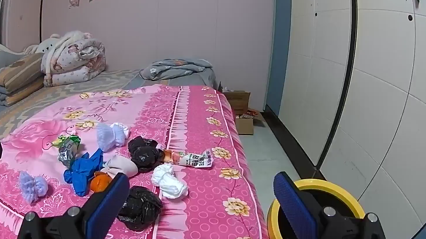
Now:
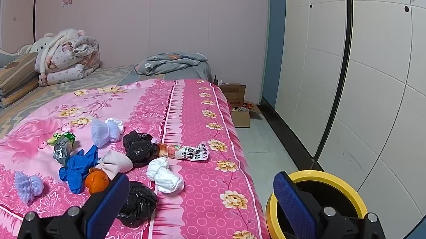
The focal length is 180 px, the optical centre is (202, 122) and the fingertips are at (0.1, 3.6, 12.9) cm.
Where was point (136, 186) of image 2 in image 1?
[141, 191]
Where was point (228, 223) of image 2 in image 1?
[230, 229]
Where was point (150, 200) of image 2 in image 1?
[154, 205]
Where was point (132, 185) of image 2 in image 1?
[137, 189]
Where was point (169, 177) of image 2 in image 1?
[174, 183]
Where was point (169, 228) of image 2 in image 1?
[172, 233]
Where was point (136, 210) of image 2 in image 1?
[141, 215]
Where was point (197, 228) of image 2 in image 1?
[200, 233]
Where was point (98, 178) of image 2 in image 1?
[103, 181]
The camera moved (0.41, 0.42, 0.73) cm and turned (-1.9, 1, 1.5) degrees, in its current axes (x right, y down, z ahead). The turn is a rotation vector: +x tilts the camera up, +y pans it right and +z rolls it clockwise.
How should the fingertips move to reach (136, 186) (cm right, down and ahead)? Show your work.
Match in image 1: (141, 191)
Lens distortion: too large to triangulate
Estimated depth ≈ 24.5 cm
Right of the camera ≈ -10.0 cm
Down from the camera ≈ 9.7 cm
From the fingertips = (right, down, depth) − fingertips = (-10.0, 9.7, 24.5) − (0.1, 3.6, 12.9) = (-10.1, 6.1, 11.6) cm
If I closed now, would that point be between the fingertips? no
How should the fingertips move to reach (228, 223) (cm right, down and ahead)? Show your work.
Match in image 1: (230, 229)
Lens distortion: too large to triangulate
Estimated depth ≈ 24.6 cm
Right of the camera ≈ 4.0 cm
Down from the camera ≈ 15.9 cm
From the fingertips = (right, down, depth) − fingertips = (4.0, 15.9, 24.6) − (0.1, 3.6, 12.9) = (3.9, 12.3, 11.7) cm
If I closed now, would that point be between the fingertips? no
